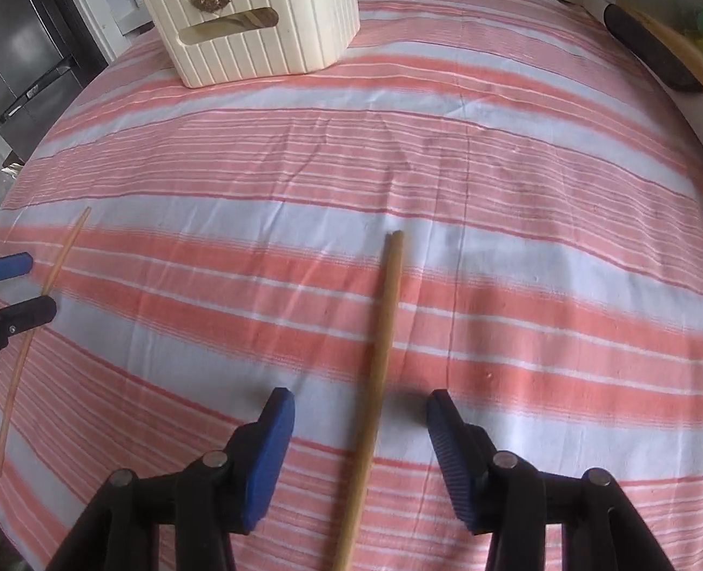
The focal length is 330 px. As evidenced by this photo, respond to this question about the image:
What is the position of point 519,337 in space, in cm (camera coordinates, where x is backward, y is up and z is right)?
(-12.4, -2.1, 6.9)

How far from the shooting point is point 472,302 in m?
0.13

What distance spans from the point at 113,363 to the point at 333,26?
0.28 metres

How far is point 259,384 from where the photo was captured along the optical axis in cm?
13.0

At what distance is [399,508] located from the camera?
0.339 feet

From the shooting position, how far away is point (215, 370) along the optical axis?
0.13m

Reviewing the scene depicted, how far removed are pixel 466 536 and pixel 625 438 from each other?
0.08m

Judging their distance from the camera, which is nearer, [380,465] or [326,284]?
[380,465]

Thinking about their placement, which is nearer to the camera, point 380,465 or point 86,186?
point 380,465

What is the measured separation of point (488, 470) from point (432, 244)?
0.338ft

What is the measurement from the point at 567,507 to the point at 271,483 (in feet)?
0.27

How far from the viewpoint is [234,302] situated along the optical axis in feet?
0.48

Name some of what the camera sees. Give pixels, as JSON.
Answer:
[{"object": "fridge", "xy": [3, 58]}, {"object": "dark-edged wooden board", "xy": [689, 58]}]

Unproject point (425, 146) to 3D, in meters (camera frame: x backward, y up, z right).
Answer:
(-0.176, 0.081, 0.042)

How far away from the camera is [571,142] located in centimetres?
17.0

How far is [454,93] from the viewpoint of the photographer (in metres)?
0.20

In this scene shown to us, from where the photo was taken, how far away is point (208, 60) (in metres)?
0.22

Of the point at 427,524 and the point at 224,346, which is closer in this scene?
the point at 427,524
